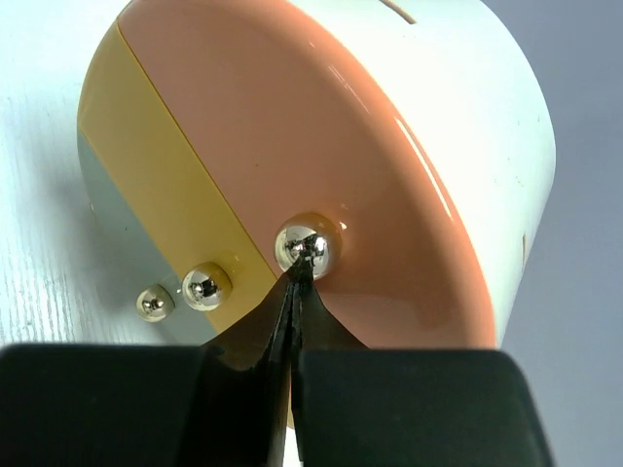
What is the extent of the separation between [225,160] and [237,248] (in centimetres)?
3.9

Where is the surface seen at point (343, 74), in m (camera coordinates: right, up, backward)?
(0.009, 0.045, -0.104)

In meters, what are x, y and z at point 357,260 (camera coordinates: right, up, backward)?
(0.015, -0.007, -0.128)

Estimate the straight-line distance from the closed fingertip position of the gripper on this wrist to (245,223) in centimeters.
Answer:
3.1

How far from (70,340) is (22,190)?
0.108 metres

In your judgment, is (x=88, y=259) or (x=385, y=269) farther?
(x=88, y=259)

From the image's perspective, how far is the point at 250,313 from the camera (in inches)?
3.92

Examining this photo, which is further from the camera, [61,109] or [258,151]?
[61,109]

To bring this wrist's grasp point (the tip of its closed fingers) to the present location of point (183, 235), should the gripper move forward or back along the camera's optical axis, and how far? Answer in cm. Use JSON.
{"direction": "forward", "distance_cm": 3.6}

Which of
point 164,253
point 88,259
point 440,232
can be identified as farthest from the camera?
point 88,259

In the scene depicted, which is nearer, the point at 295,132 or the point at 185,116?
the point at 295,132

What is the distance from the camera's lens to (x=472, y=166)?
0.128 metres

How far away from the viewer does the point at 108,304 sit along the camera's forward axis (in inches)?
10.74

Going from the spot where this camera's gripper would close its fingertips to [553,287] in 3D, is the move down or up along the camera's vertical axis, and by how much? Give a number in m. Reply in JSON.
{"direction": "down", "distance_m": 0.025}

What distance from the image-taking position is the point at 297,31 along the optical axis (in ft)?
0.342

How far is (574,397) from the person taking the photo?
0.317 metres

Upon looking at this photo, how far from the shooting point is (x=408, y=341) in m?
0.132

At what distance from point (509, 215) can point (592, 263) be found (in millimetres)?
219

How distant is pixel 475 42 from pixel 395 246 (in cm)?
11.4

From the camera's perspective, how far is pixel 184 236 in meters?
0.185

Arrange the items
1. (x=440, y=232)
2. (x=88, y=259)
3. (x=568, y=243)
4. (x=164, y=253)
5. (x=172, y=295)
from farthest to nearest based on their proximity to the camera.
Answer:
1. (x=568, y=243)
2. (x=88, y=259)
3. (x=172, y=295)
4. (x=164, y=253)
5. (x=440, y=232)

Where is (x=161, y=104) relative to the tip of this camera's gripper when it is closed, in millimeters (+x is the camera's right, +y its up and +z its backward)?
(-54, 71, -3)

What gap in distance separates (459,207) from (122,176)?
0.546 feet

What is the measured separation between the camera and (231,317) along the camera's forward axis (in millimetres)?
191

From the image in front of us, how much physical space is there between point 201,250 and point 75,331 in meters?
0.144

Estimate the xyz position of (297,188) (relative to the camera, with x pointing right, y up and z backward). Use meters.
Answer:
(-0.005, 0.017, -0.129)

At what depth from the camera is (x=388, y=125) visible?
106 millimetres
